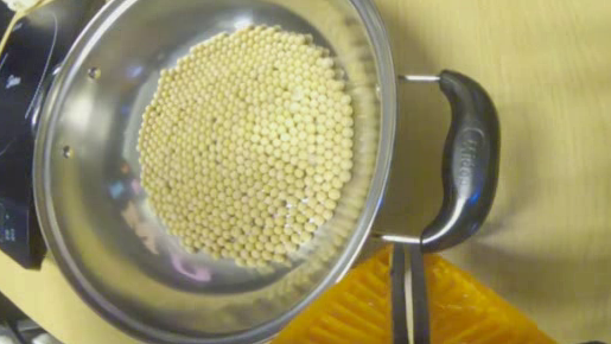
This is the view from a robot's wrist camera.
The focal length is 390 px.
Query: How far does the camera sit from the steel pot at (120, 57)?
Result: ~0.269 meters
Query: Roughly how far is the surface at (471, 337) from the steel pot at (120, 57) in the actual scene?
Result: ~0.303 meters
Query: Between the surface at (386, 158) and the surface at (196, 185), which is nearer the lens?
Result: the surface at (386, 158)
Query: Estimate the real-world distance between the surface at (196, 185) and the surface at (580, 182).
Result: ~0.241 meters
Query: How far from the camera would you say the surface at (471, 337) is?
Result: ~0.088 meters
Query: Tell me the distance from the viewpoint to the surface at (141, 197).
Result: ~0.280 meters
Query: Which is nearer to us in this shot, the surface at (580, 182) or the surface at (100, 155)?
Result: the surface at (580, 182)
